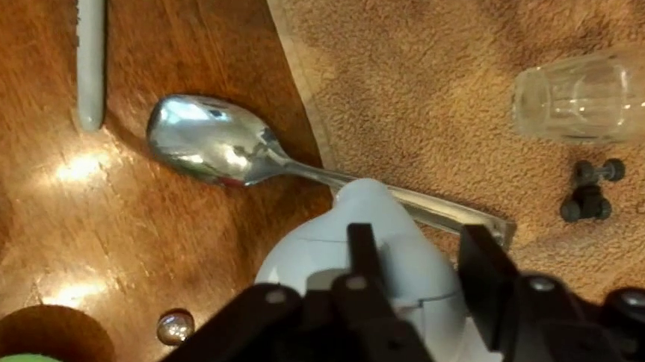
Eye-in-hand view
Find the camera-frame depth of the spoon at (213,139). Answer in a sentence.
The spoon at (213,139) lies at roughly 260 millimeters from the camera.
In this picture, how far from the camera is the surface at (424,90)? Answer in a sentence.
The surface at (424,90) sits 286 millimeters from the camera.
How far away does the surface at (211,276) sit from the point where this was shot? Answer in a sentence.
Looking through the camera, the surface at (211,276) is about 278 millimeters away.
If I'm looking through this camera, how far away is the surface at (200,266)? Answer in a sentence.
The image puts the surface at (200,266) at a depth of 276 millimeters.
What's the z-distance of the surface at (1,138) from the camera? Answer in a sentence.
The camera depth at the surface at (1,138) is 244 millimeters.
